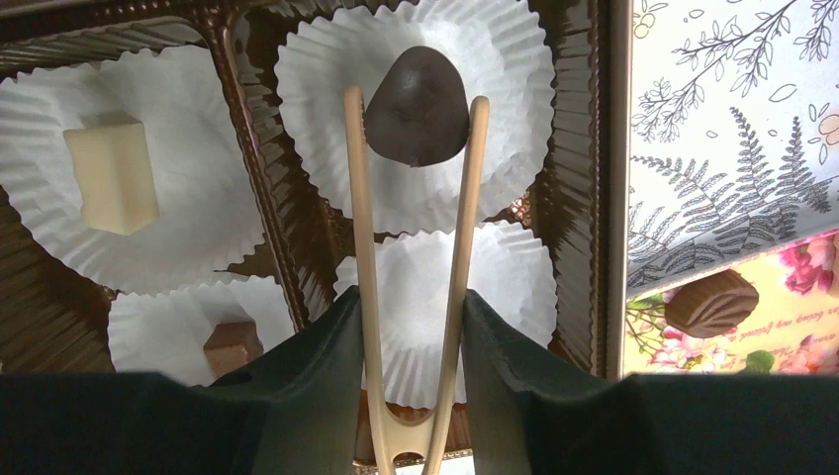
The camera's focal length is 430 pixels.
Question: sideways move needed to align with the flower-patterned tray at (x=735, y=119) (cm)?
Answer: 12.8 to the right

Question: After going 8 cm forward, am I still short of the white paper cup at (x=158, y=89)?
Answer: No.

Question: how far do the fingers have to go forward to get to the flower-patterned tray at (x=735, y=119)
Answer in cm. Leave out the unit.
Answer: 6.4

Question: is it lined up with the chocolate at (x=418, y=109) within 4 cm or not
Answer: No.

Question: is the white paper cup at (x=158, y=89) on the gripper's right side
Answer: No.

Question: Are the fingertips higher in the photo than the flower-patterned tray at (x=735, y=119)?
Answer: No.

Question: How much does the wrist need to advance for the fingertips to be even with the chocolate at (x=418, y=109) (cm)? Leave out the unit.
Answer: 2.4

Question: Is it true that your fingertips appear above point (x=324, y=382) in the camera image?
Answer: Yes.

